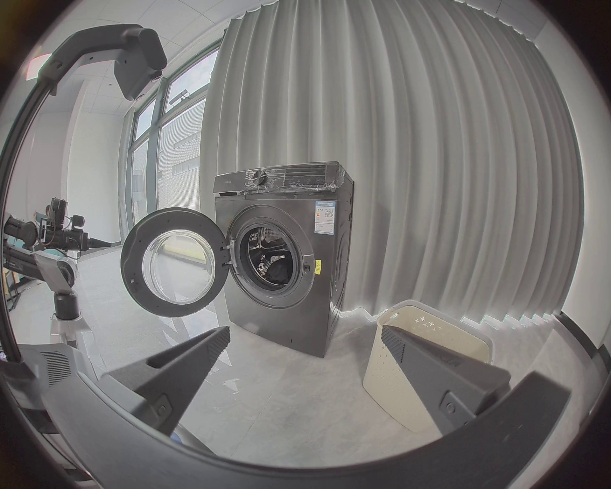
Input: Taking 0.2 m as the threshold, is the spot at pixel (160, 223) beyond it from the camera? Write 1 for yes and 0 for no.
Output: 1
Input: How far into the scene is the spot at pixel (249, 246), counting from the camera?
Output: approx. 0.753 m
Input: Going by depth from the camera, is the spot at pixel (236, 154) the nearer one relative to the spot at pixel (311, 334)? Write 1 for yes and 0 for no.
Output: 0
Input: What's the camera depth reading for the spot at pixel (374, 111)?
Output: approx. 0.752 m
